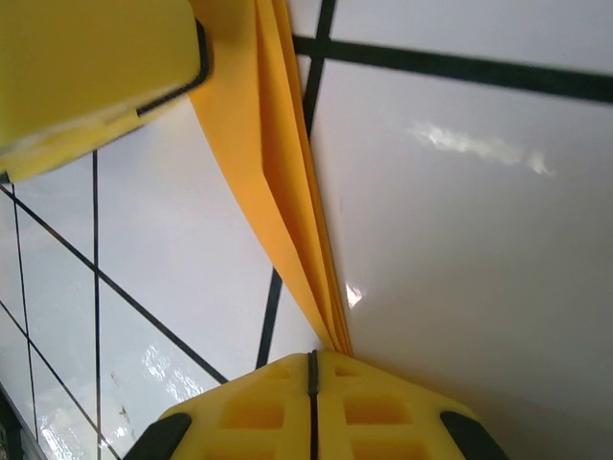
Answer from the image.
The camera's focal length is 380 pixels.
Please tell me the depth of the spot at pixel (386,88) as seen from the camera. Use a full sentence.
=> From where the picture was taken, the spot at pixel (386,88) is about 7.2 centimeters away.
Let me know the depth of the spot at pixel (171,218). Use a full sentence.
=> As far as I can tell, the spot at pixel (171,218) is 12.4 centimeters from the camera.
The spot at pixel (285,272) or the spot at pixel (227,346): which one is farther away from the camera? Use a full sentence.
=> Of the two, the spot at pixel (285,272) and the spot at pixel (227,346), the farther is the spot at pixel (227,346).
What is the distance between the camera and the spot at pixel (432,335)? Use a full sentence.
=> The camera is separated from the spot at pixel (432,335) by 7.6 centimeters.
